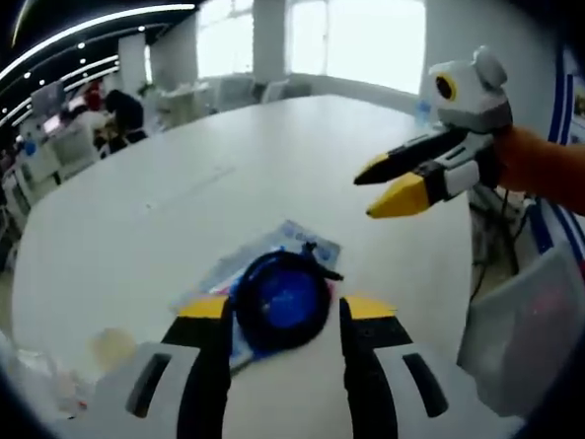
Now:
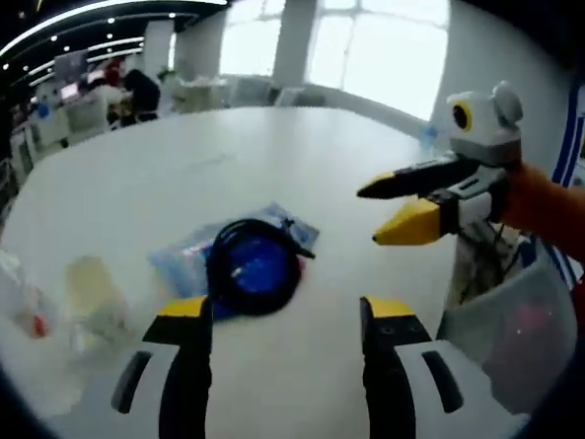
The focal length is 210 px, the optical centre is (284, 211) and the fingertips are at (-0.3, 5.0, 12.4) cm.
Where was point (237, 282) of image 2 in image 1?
[267, 318]
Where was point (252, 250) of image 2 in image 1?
[277, 280]
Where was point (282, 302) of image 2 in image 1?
[315, 331]
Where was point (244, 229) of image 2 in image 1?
[264, 258]
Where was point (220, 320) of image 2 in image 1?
[255, 360]
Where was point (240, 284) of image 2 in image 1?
[271, 320]
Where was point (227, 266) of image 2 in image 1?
[255, 303]
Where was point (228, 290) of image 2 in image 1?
[259, 328]
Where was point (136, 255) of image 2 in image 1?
[156, 304]
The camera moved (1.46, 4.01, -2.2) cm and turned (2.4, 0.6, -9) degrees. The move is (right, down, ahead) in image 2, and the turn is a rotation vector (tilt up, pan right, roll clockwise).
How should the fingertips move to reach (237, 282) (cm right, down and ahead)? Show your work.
Same point in image 1: (267, 318)
Lens distortion: too large to triangulate
Depth by eye ≈ 21.5 cm
Right of the camera ≈ -5.2 cm
Down from the camera ≈ 7.7 cm
From the fingertips = (right, down, depth) - fingertips = (-5.2, 7.7, 21.5) - (-0.3, 5.0, 12.4) = (-4.9, 2.7, 9.1) cm
Would the fingertips close on that exact spot? no
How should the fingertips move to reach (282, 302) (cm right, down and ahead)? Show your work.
Same point in image 1: (315, 331)
Lens distortion: too large to triangulate
Depth by eye ≈ 21.9 cm
Right of the camera ≈ -0.2 cm
Down from the camera ≈ 10.2 cm
From the fingertips = (right, down, depth) - fingertips = (-0.2, 10.2, 21.9) - (-0.3, 5.0, 12.4) = (0.1, 5.2, 9.5) cm
Would the fingertips close on that exact spot? no
